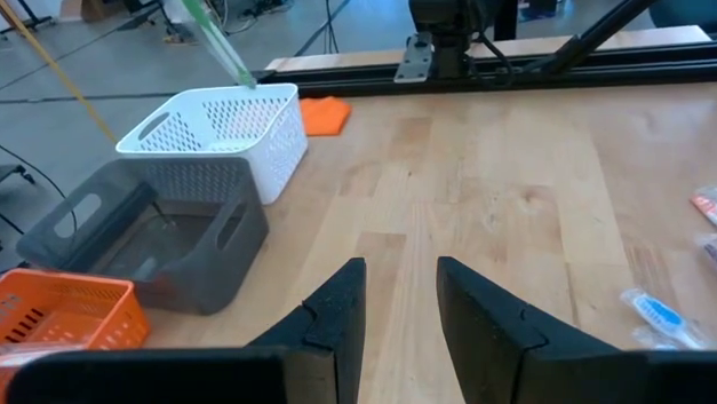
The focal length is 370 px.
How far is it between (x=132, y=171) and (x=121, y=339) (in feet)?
0.685

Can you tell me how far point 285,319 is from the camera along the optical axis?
2.72 inches

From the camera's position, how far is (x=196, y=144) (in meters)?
0.543

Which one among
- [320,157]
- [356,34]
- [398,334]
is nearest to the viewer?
[398,334]

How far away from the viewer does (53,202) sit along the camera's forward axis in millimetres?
2184

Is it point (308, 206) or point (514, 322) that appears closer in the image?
point (514, 322)

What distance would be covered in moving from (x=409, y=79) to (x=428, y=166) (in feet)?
0.616

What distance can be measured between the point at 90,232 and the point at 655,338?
526mm

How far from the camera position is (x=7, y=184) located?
2446mm

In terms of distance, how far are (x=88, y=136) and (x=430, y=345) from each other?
3299 mm

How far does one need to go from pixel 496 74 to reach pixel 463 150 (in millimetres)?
158

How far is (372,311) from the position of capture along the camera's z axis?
0.309m

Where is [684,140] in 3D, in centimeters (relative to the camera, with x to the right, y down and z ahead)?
(34.7, -6.6, 38.4)

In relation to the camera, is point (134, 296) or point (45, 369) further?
point (134, 296)

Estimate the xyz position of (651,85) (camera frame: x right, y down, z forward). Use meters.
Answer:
(0.379, -0.151, 0.469)

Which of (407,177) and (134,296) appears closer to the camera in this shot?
(134,296)

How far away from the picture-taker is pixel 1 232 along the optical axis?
2.036 meters

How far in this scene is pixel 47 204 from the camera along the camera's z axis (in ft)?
7.142

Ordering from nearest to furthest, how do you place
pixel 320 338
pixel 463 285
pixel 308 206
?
1. pixel 320 338
2. pixel 463 285
3. pixel 308 206

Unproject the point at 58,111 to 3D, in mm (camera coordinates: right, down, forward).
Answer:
(-2629, -794, 3265)

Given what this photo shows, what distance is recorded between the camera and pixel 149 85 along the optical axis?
3328 millimetres

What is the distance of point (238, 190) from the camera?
0.341 metres

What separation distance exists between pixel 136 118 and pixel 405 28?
7.402 feet
